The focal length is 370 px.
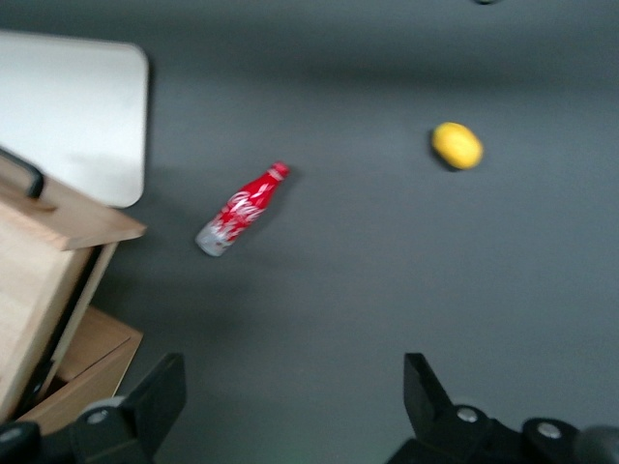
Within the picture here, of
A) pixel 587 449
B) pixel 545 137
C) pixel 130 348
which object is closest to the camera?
pixel 587 449

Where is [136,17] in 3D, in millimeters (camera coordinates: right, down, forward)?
(-296, -360, 618)

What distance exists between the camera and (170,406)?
0.13 m

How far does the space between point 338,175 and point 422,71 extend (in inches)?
8.68

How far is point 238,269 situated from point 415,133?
1.274 feet

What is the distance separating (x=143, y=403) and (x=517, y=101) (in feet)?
2.27

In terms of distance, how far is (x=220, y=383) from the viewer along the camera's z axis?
2.315 feet

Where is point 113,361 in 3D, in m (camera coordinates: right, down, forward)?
(-0.332, 0.213, 0.613)

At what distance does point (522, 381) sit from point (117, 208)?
0.80m

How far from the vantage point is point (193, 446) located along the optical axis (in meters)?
0.73

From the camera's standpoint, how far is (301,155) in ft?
2.10

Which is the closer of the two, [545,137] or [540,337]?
[545,137]

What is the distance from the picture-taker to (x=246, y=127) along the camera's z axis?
0.64 metres

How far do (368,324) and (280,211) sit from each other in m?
0.26

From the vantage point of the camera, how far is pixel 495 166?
630 millimetres

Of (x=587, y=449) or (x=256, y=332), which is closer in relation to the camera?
(x=587, y=449)

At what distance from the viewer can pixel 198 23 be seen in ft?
2.02

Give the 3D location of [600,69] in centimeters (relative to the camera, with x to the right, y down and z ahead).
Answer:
(46.7, -26.7, 60.3)

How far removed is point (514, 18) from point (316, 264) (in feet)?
1.70

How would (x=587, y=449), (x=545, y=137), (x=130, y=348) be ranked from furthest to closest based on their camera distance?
(x=130, y=348) → (x=545, y=137) → (x=587, y=449)

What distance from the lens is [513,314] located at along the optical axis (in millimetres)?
666

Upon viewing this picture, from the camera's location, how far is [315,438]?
2.344 ft
